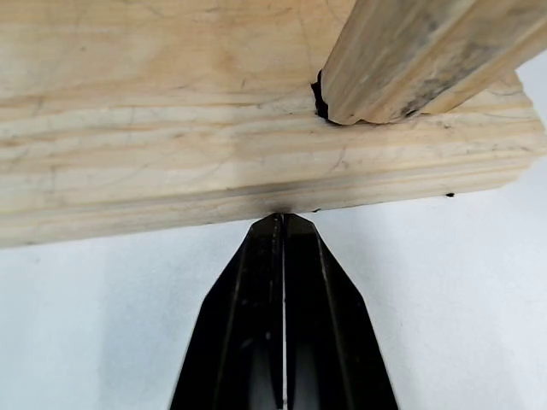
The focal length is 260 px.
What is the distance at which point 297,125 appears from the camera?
0.088m

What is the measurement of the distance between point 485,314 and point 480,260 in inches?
0.79

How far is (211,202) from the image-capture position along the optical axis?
0.088 m

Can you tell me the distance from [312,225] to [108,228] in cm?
7.1

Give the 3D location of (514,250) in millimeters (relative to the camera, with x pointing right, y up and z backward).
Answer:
(92, -15, -101)

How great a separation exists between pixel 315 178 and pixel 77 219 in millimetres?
83

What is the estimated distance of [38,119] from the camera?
8.5 centimetres

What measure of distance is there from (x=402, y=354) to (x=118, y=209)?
0.354 ft

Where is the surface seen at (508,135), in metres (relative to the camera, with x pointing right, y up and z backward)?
(0.085, 0.029, -0.095)

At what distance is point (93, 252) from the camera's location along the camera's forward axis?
0.307ft

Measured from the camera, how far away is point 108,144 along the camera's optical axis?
0.084m

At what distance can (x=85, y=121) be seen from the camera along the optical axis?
85 millimetres

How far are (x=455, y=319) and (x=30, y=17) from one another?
20.4cm

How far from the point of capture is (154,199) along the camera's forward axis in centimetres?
8.4

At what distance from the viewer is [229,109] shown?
0.292 ft

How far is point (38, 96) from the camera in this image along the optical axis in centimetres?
8.8

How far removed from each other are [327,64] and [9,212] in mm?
110

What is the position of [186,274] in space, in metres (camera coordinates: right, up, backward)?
(-0.032, -0.021, -0.091)
